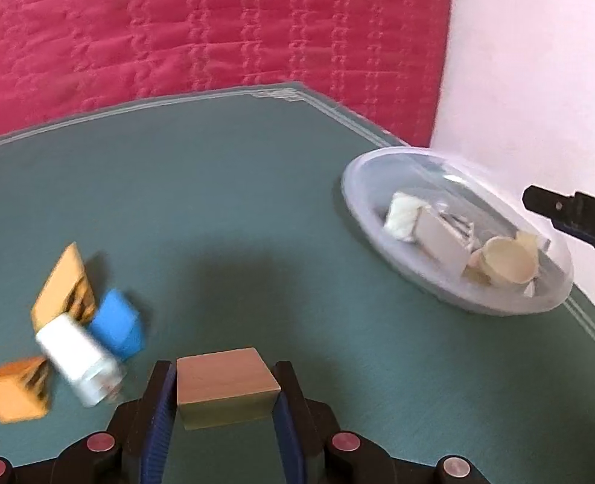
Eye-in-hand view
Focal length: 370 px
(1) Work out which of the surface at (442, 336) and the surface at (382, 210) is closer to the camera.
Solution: It's the surface at (442, 336).
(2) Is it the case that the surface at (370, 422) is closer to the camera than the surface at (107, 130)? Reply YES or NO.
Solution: YES
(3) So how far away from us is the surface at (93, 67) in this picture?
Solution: It's roughly 486 mm from the lens.
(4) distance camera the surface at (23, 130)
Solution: Approximately 436 mm.
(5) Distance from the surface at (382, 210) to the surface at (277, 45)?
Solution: About 472 mm, straight-line.
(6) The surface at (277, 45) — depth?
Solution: That's 639 mm.
